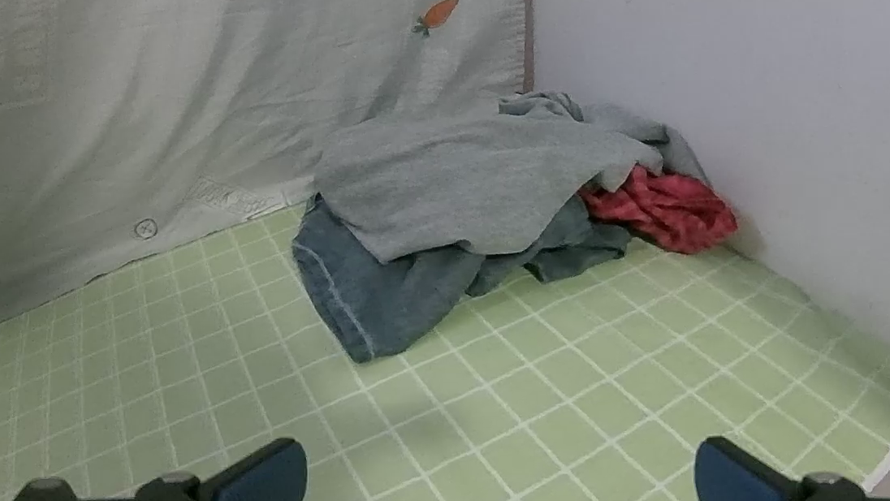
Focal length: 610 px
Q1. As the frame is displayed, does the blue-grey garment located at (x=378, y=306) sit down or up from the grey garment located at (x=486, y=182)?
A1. Down.

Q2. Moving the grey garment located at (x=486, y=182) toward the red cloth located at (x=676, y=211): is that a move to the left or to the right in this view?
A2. Right.

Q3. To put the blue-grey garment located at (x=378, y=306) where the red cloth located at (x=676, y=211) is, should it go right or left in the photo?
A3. Right.

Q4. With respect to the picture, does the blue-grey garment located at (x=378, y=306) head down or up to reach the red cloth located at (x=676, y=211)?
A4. Up.

